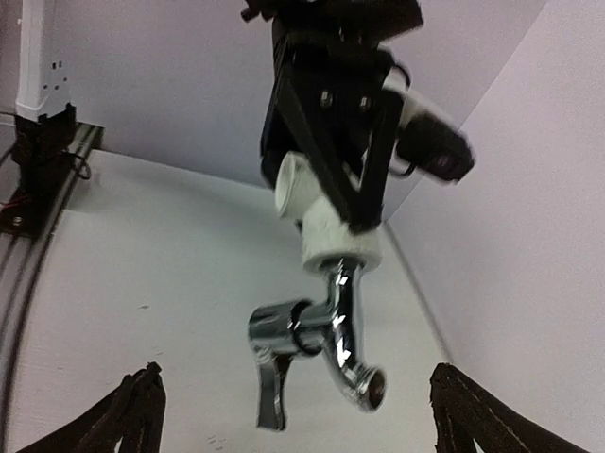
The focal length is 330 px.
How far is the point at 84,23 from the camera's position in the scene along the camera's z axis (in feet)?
1.31

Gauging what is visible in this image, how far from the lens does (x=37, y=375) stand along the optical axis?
0.835 ft

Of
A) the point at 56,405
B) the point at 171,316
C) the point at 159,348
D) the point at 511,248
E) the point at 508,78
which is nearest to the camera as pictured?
the point at 56,405

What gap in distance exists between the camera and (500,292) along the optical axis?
545mm

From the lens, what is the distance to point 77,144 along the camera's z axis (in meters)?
0.51

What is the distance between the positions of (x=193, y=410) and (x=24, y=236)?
0.33 m

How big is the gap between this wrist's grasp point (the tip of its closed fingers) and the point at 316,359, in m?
0.38

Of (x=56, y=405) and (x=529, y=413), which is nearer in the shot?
(x=56, y=405)

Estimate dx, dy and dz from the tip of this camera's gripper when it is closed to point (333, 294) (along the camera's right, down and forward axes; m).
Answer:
(0.014, -0.021, 0.048)

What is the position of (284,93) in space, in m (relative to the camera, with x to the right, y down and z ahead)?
(-0.006, -0.065, 0.150)

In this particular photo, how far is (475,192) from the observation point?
646 millimetres

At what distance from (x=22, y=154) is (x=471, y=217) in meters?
0.82

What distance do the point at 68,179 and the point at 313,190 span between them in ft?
1.62

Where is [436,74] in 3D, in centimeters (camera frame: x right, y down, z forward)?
(29.8, -32.6, 59.7)

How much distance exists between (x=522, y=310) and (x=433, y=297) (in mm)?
230

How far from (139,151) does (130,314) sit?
371mm

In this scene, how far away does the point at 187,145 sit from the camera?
0.62 metres

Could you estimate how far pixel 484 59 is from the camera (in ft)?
1.92

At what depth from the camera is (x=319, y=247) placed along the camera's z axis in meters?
0.14

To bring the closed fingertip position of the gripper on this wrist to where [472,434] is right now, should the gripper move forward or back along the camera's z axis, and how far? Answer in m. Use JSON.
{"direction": "back", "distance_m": 0.021}

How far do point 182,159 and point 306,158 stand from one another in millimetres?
558

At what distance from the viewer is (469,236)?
64.3 cm

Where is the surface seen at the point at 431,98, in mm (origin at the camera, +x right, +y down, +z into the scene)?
(300, -284, 641)

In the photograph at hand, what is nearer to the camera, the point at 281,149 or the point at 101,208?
the point at 281,149

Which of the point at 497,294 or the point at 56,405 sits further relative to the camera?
the point at 497,294

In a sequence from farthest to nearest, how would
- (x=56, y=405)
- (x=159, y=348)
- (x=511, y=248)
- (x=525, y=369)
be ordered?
(x=511, y=248) → (x=525, y=369) → (x=159, y=348) → (x=56, y=405)

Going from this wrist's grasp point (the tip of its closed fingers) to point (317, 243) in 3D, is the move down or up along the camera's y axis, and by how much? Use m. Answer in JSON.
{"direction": "up", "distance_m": 0.044}
